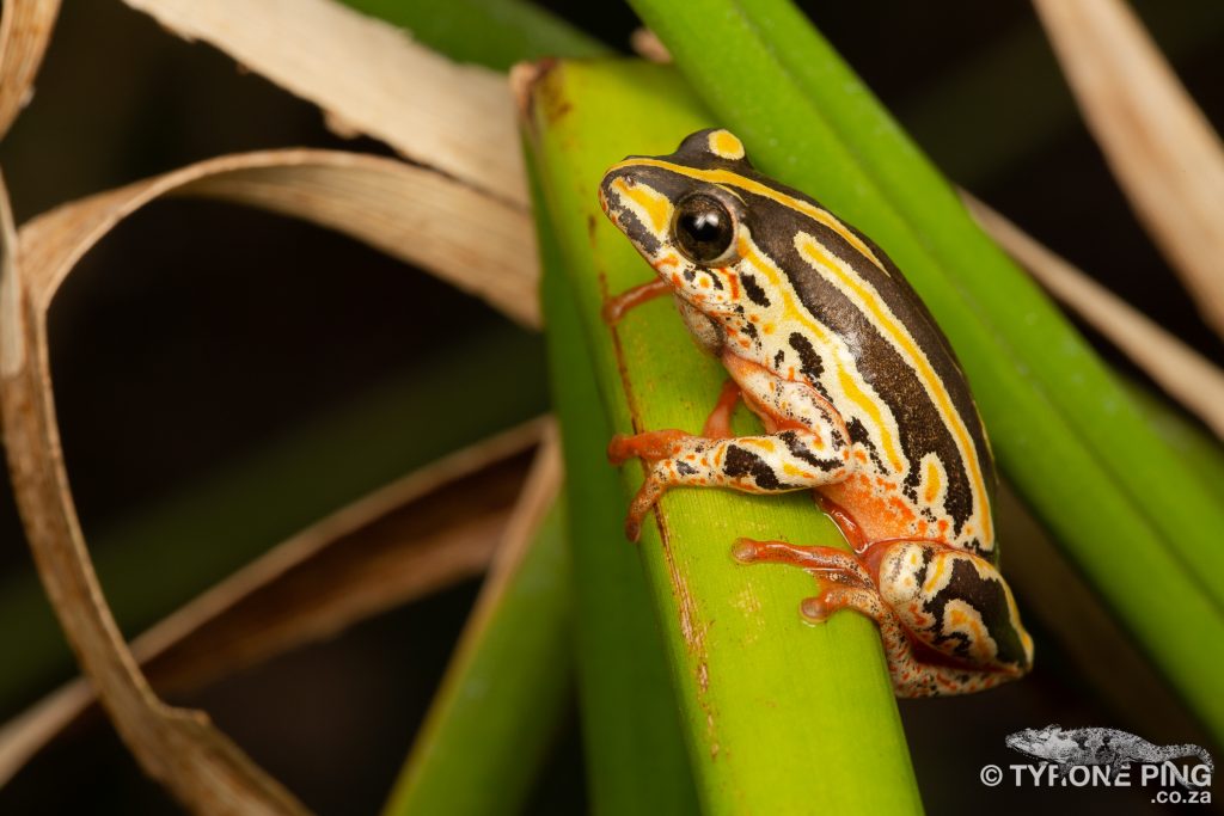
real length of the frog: 0.028 m
